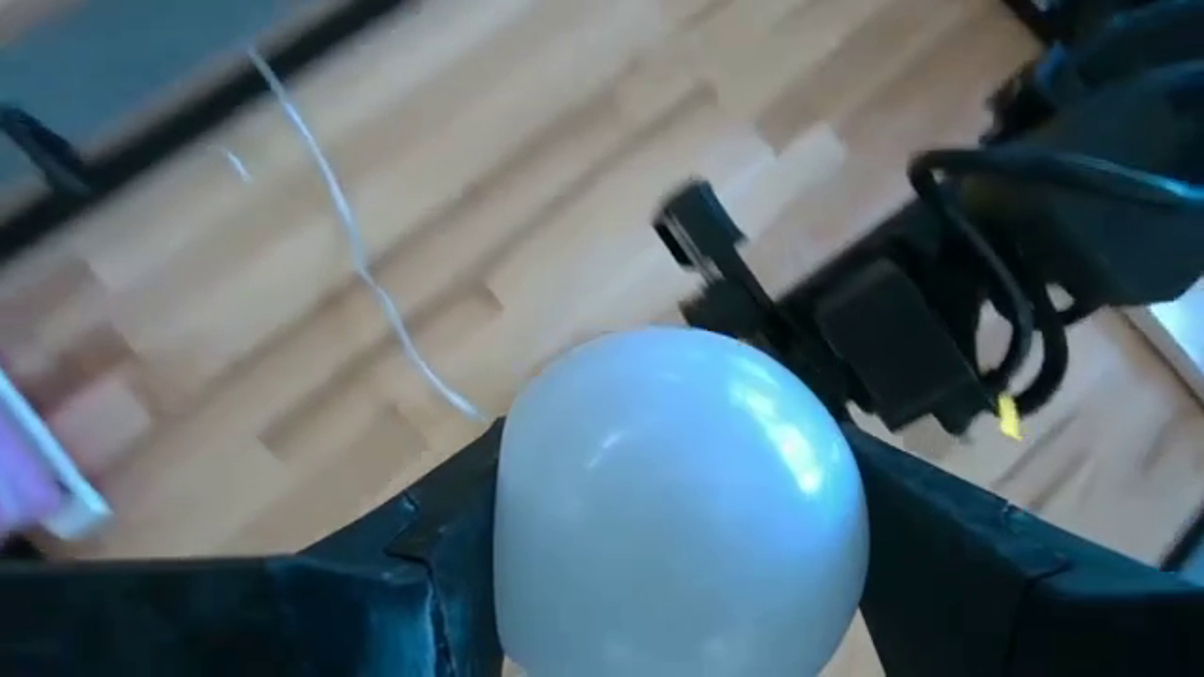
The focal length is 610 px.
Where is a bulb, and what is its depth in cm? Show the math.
Pixel: (683, 533)
Opposite edges: (497, 502), (862, 502)
Apparent size = 862 − 497 = 365 px
Actual size ≈ 4.9 cm
Depth = focal length × actual size / apparent size = 610 × 4.9 / 365 = 8.2 cm
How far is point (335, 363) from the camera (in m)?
0.420
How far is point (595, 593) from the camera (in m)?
0.079
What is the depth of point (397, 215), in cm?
44.3
